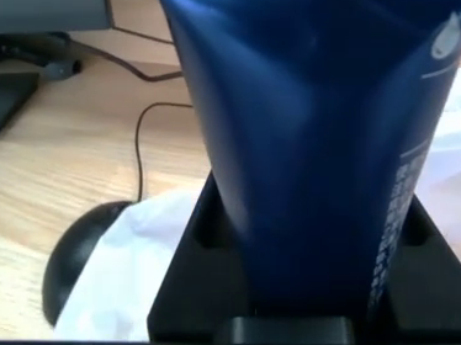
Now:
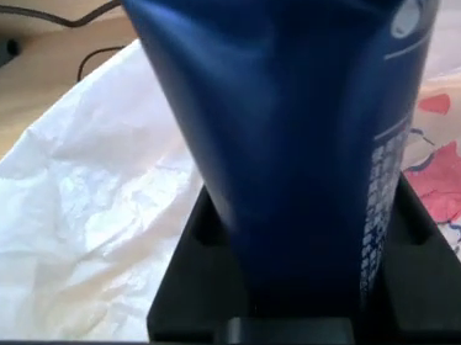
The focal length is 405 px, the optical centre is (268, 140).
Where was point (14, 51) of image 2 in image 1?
[77, 69]
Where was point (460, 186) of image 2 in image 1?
hidden
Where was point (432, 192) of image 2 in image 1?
hidden
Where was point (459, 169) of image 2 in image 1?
hidden
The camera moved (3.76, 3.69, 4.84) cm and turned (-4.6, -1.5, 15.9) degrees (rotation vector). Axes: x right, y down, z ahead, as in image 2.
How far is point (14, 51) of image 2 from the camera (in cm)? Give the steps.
In image 1: (77, 69)
Lens distortion: small
Corrected for the turn = (77, 69) rotated by (4.6, 1.5, -15.9) degrees = (71, 91)
Disparity in x = 71 − 14 = 57 px
Pixels from centre = 71 − 268 = -197 px
Depth = (focal length × move right − pixels from centre × move ahead) / disparity = (405 × 3.76 − (-197) × 4.84) / 57 = (1522.8 − (-953.48)) / 57 = 2476.28 / 57 = 43.4 cm
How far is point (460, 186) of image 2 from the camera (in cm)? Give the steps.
In image 1: hidden, so can't triangulate
Depth ≈ 17.1 cm
